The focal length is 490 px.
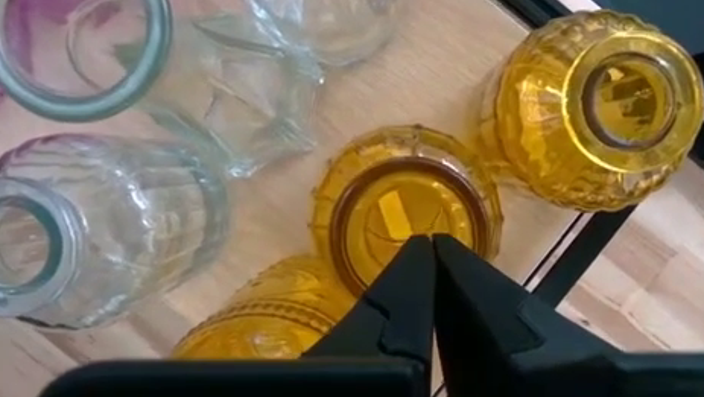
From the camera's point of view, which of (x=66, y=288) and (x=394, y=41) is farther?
(x=394, y=41)

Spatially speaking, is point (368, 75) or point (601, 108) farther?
point (368, 75)

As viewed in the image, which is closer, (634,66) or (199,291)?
(634,66)

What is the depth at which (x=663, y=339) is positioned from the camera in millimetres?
359

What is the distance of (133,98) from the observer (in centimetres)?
9.6

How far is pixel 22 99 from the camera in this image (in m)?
0.096

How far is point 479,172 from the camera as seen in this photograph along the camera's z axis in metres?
0.129

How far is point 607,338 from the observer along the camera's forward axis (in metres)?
0.361

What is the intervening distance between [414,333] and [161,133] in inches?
7.47

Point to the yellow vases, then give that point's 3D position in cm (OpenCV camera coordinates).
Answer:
[411,207], at (1.5, 0.2, 12.2)

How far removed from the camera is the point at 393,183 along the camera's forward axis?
0.399ft

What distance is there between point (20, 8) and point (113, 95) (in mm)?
26

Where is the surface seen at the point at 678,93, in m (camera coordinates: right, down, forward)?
(0.086, -0.027, 0.121)

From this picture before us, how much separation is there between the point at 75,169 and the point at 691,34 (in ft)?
4.547

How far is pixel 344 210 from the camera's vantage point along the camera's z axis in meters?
0.124

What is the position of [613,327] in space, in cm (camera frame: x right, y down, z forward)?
(19.7, 9.7, 36.1)

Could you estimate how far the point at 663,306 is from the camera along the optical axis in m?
0.357

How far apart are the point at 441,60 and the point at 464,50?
1.1 centimetres
